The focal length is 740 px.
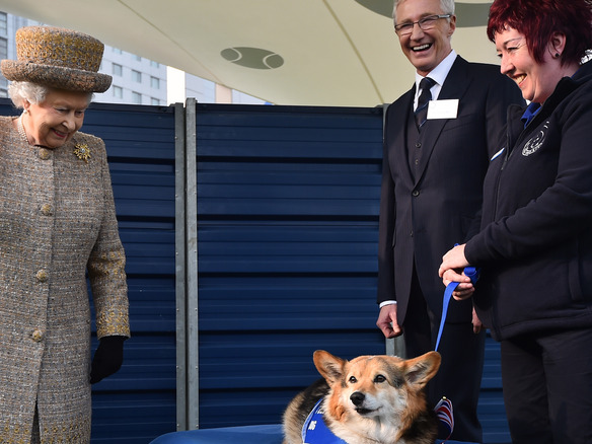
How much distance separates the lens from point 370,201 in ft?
13.8

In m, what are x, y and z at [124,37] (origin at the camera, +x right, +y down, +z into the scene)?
(-2.55, -2.75, 10.96)

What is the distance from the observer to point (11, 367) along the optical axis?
2.14 metres

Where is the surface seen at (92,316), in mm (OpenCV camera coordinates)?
(-1078, 503, 3911)

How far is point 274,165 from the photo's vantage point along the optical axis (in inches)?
164

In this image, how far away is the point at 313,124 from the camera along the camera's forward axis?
4165 millimetres

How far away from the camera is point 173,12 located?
10.2m

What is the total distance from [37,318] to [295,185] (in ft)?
7.14

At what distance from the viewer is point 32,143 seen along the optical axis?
232 cm

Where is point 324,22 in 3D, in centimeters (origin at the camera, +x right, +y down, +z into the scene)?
(41, -283, 1056)

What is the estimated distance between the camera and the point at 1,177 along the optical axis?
219 centimetres

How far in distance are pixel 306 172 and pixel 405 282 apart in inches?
66.4

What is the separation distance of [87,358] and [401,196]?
4.01ft

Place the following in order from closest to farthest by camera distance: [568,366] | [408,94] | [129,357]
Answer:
[568,366]
[408,94]
[129,357]

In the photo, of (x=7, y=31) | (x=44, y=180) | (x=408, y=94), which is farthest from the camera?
(x=7, y=31)

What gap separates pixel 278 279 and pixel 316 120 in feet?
3.01

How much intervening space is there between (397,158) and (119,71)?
73.9 meters

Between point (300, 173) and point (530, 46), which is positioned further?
point (300, 173)

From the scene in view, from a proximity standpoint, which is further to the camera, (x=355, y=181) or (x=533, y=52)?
(x=355, y=181)

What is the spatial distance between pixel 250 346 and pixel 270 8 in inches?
270

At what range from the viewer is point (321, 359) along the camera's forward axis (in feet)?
8.66

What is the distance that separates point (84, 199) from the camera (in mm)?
2340

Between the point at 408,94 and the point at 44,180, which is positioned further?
the point at 408,94
